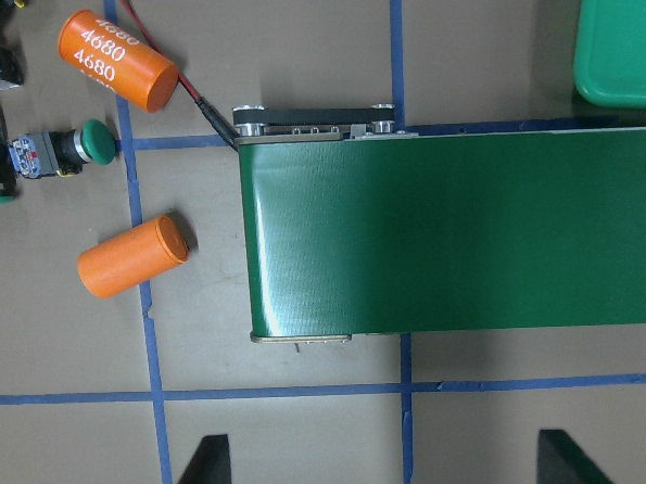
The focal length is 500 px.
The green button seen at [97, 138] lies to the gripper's left.
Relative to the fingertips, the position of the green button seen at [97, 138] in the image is higher.
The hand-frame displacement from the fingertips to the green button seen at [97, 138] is 0.218 m left, 0.131 m up and 0.276 m forward.
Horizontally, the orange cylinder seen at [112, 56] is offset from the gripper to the left.
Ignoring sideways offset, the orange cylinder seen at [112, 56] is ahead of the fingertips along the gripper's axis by 0.252 m.
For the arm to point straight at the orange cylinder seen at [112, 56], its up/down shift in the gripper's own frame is 0.190 m up.
